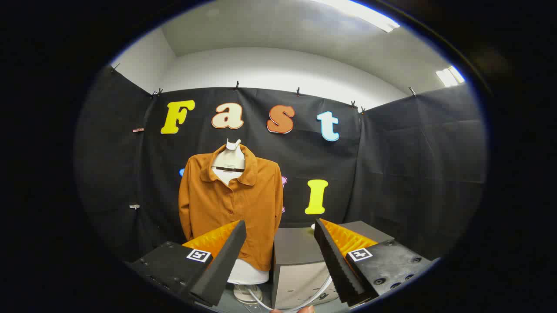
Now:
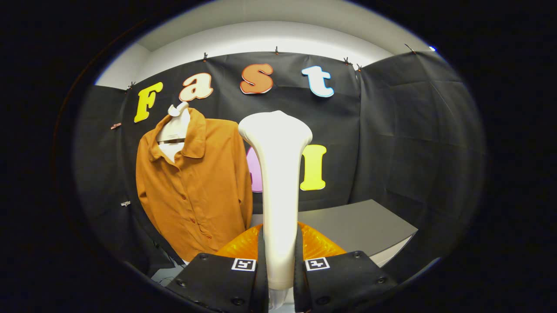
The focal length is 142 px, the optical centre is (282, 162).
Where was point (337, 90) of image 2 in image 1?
[341, 134]
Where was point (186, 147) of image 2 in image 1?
[243, 177]
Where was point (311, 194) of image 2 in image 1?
[313, 217]
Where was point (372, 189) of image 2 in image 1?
[362, 215]
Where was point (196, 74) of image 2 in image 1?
[229, 103]
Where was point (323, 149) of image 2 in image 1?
[325, 183]
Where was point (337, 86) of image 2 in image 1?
[342, 130]
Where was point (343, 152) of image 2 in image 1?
[341, 186]
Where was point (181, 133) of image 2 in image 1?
[237, 165]
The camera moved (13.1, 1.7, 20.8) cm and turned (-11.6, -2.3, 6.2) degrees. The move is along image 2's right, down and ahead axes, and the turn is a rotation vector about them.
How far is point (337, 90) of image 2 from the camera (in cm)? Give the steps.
Match in image 1: (341, 134)
Lens distortion: too large to triangulate
Depth ≈ 76.1 cm
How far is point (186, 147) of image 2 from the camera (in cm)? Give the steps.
Match in image 1: (243, 177)
Lens distortion: too large to triangulate
Depth ≈ 31.7 cm
